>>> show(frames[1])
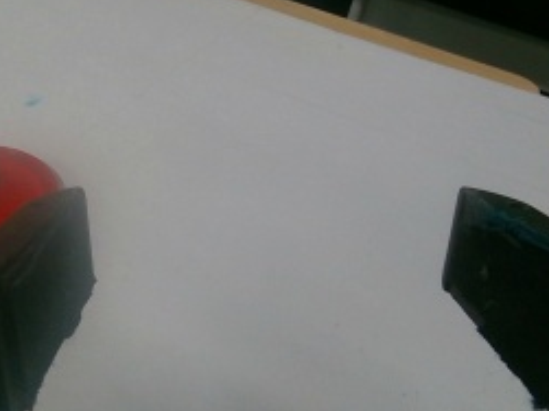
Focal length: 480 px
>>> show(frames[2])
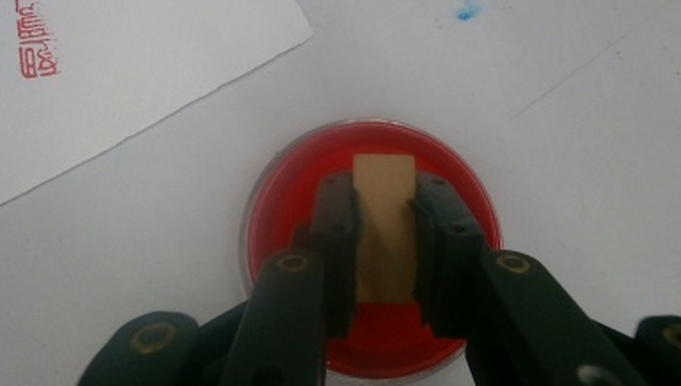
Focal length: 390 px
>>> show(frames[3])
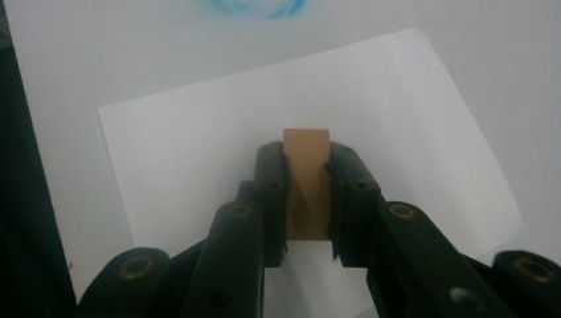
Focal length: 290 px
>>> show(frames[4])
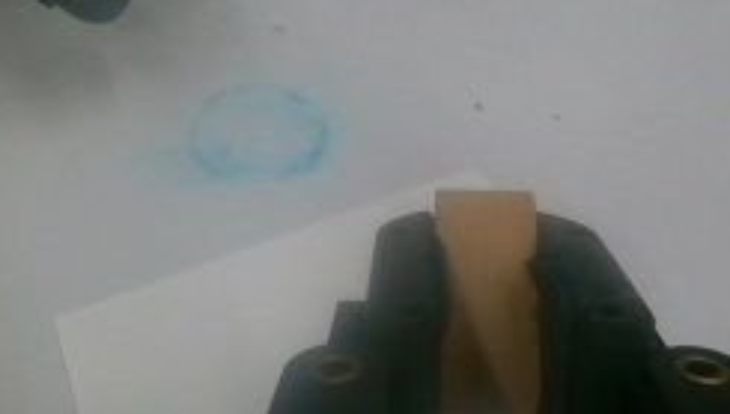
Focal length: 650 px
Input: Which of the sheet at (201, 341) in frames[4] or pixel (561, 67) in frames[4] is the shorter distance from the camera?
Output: The sheet at (201, 341) in frames[4].
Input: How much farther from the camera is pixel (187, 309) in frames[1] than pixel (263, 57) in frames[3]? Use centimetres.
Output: 7.7 centimeters.
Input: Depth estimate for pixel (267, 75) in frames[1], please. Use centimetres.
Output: 37.3 centimeters.
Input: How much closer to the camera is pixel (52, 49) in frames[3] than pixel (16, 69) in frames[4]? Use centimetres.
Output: 13.7 centimeters.
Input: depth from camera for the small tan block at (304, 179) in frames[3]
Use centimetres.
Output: 9.0 centimeters.
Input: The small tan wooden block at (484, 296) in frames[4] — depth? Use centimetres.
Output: 9.6 centimeters.
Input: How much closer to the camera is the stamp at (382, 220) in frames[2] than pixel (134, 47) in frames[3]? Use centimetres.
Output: 2.8 centimeters.
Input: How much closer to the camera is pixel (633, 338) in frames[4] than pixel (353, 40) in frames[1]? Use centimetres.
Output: 38.6 centimeters.
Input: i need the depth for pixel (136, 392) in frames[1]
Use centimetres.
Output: 17.1 centimeters.
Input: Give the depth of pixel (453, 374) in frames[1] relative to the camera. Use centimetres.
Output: 20.9 centimeters.
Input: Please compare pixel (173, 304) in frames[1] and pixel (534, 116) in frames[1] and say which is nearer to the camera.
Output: Pixel (173, 304) in frames[1].
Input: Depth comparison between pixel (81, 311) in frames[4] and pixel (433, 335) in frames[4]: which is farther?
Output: Pixel (81, 311) in frames[4].
